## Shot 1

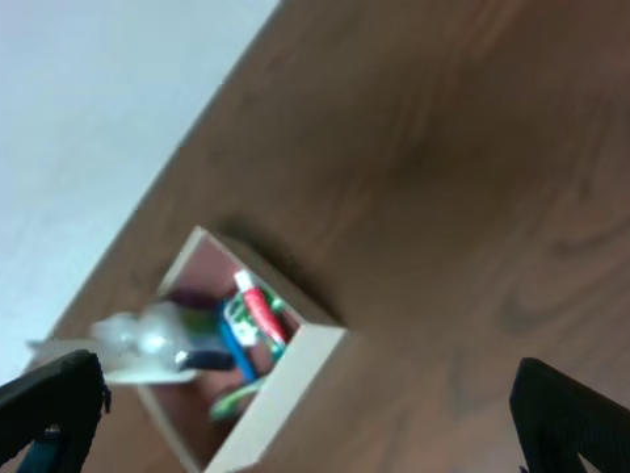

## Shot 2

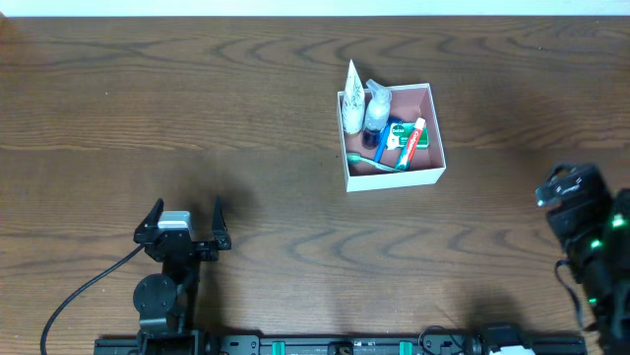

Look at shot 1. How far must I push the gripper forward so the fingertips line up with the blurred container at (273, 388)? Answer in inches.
9.3 inches

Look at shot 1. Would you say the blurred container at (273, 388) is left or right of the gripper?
Left

